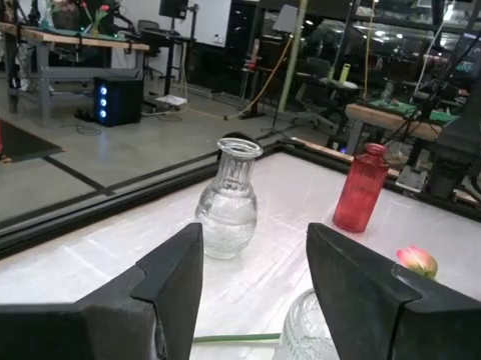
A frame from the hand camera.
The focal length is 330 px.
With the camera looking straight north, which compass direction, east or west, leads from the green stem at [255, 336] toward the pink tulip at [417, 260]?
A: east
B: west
A
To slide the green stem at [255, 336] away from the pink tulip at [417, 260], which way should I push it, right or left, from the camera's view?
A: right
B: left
B
